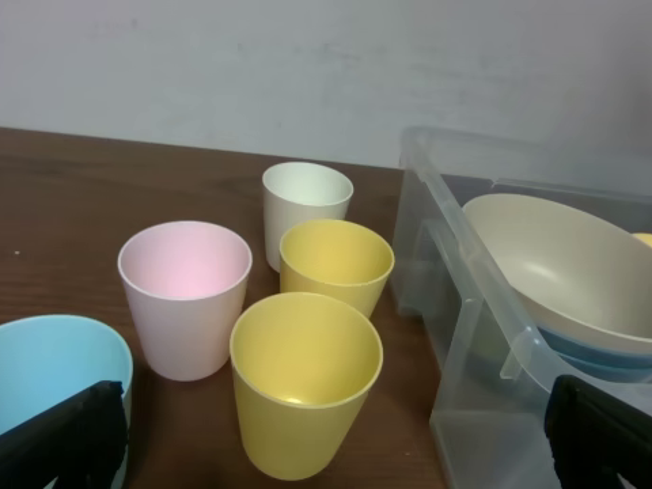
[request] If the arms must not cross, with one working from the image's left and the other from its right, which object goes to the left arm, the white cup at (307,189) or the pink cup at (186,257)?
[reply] the pink cup
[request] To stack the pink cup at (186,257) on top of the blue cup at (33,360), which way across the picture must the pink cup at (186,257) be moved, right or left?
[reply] left
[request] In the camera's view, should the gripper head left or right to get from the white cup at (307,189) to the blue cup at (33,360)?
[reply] left
